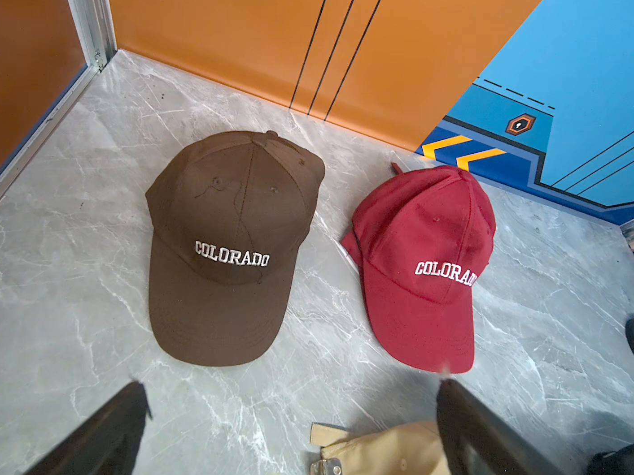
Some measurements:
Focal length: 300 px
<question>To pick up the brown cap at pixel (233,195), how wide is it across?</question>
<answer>approx. 6.5 inches</answer>
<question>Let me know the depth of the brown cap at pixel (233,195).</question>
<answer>approx. 11.1 inches</answer>
